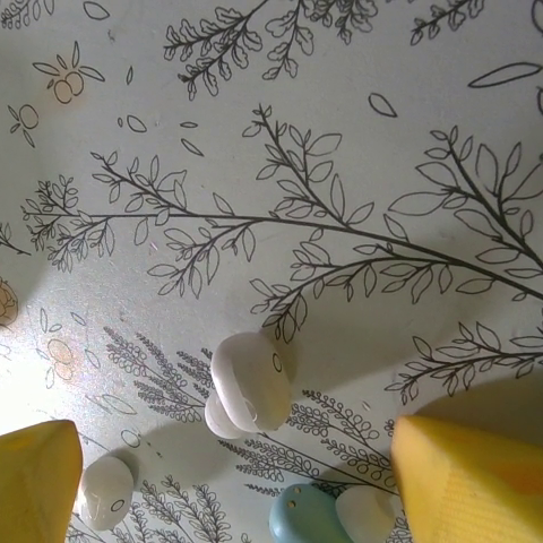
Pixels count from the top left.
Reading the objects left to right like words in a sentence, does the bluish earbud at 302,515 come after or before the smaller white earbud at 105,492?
after
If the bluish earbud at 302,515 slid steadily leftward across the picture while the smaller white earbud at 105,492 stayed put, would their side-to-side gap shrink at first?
yes
